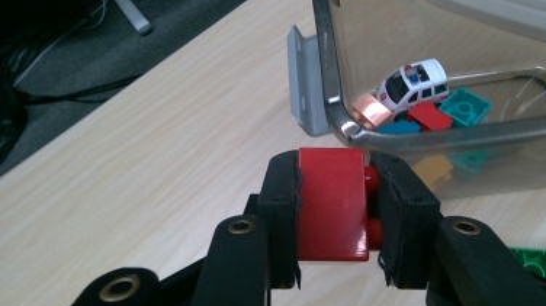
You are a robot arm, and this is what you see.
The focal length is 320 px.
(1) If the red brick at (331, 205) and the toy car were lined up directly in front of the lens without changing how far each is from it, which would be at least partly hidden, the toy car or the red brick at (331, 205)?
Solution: The toy car.
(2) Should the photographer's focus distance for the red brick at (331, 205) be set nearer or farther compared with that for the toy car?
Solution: Nearer.
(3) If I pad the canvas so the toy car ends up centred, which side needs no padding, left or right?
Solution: Left.
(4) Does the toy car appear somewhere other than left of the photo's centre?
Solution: Yes.
